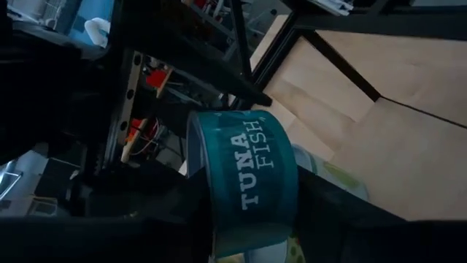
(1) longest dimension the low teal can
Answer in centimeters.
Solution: 5.4
